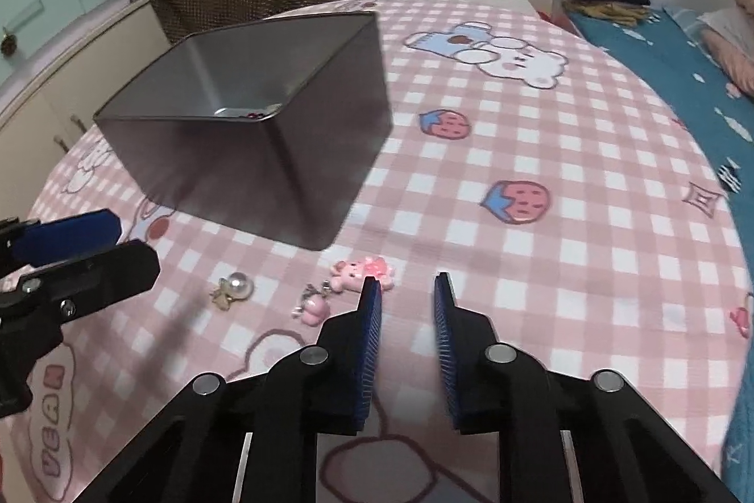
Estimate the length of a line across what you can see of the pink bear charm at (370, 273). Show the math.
True size: about 2.5 cm
Edges: (333, 276), (394, 272)
Size in the image = sqrt((394 - 333)^2 + (276 - 272)^2) = 61 px
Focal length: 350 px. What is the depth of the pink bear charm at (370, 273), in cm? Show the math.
Depth = focal length * true size / size in the image = 350 * 2.5 / 61 = 14.3 cm
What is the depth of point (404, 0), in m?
0.363
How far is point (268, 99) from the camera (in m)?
0.215
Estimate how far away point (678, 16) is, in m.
1.018
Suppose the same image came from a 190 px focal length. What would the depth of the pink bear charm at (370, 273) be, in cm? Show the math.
Depth = focal length * true size / size in the image = 190 * 2.5 / 61 = 7.8 cm
